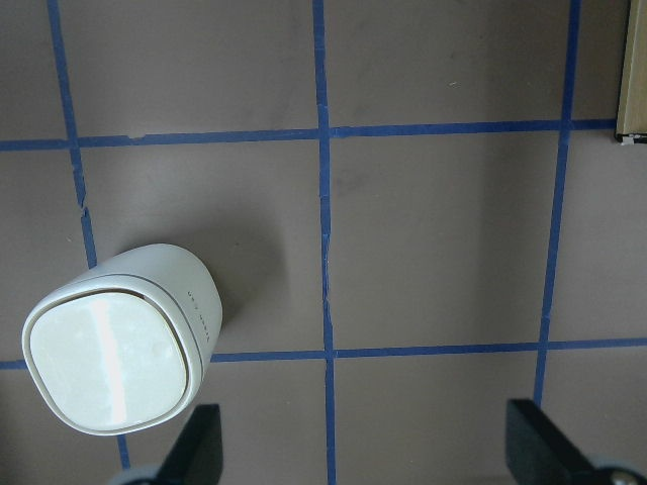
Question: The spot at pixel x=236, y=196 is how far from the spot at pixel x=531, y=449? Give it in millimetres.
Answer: ~387 millimetres

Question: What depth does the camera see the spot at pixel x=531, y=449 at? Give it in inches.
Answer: ~5.0 inches

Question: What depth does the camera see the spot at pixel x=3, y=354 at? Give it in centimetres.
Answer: ~51.4 centimetres

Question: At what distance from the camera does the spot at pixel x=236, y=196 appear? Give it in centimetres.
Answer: ~47.0 centimetres

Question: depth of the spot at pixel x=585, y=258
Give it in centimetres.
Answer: ~49.1 centimetres

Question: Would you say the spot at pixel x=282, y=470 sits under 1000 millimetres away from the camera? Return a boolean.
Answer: true

